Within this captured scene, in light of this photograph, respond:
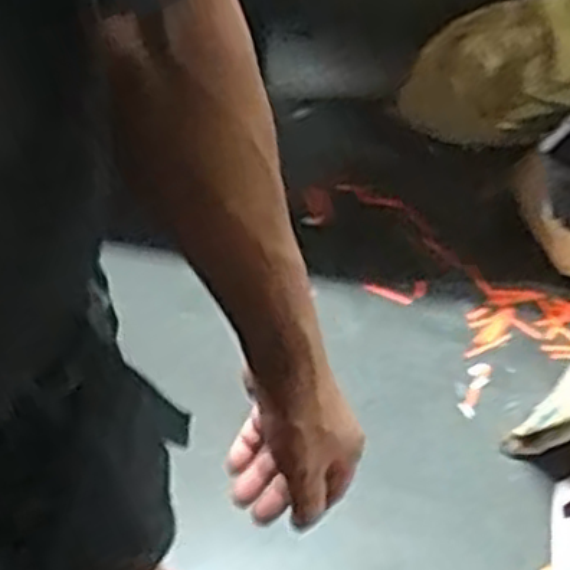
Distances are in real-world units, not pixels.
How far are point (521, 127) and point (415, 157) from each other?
243 millimetres

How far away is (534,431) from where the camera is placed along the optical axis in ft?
4.580

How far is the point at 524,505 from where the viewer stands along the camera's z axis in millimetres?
1385

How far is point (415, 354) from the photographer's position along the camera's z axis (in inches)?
62.70

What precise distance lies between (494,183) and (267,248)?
1367 mm

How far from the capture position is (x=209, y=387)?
1.424 m

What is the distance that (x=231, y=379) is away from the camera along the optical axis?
4.683 feet

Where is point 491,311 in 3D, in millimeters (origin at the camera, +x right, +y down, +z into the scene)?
(354, 45, 1640)

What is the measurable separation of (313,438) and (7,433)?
0.611ft

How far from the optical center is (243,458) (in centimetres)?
70.8

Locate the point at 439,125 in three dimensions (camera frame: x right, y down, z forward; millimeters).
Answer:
(303, -309, 1904)

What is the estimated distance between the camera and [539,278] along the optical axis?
1.770 meters

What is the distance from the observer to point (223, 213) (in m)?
0.532

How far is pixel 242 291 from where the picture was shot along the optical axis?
58.2 centimetres

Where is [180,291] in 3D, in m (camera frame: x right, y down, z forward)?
(-0.148, 0.011, 1.444)
